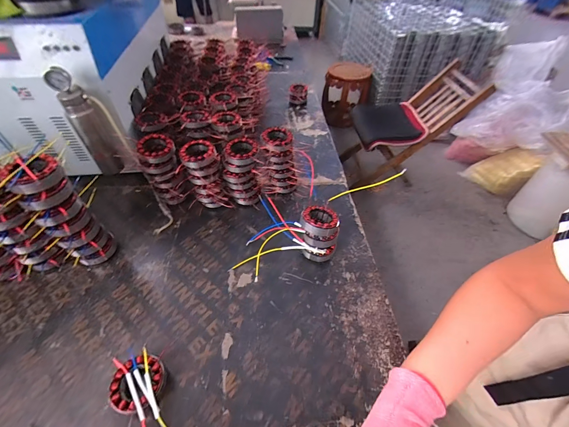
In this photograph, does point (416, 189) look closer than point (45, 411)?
No

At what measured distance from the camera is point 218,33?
6.724 feet

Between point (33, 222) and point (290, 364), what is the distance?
57.3 cm

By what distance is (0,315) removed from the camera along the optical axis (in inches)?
22.44

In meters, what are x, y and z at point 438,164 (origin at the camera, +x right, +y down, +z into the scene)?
(0.990, -0.316, 1.714)

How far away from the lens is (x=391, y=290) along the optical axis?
117.0 centimetres

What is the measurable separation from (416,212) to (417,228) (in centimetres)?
13.4

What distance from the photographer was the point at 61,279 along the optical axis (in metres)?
0.63

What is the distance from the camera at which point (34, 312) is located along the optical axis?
57.9 cm

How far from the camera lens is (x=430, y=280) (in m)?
1.22

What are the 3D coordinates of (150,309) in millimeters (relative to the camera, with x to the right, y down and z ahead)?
(-295, 211, 587)

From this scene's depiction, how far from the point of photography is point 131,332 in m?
0.55

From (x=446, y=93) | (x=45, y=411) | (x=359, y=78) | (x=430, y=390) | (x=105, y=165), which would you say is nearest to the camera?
(x=430, y=390)

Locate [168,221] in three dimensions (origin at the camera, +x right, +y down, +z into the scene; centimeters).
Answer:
(-32.5, 2.3, 74.7)

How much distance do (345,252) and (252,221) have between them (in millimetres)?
267

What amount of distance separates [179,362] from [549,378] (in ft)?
1.97

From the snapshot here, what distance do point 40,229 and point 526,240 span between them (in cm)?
194.9

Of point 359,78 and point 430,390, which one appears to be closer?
point 430,390

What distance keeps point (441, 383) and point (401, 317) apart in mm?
903

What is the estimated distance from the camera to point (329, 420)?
0.46 metres

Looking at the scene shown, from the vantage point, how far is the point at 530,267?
0.29 metres

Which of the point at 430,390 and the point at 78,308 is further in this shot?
the point at 78,308

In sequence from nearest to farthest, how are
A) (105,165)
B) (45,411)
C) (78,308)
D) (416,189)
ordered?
(45,411)
(78,308)
(105,165)
(416,189)
